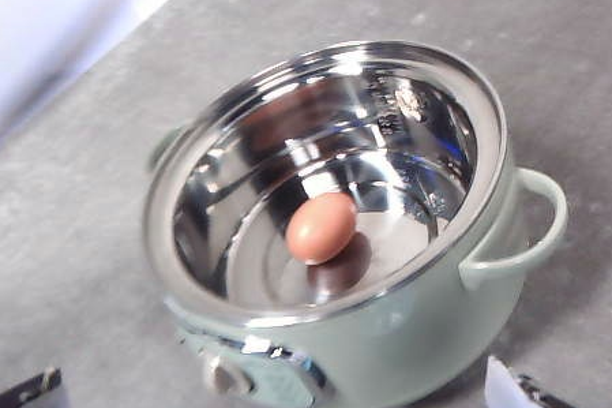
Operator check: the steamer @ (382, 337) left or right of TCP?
right

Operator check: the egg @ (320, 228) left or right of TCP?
right

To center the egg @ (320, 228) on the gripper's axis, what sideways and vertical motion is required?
right by 2.6 cm and down by 5.3 cm

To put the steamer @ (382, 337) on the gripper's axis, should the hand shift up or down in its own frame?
down

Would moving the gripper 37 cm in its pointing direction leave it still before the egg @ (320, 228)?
no

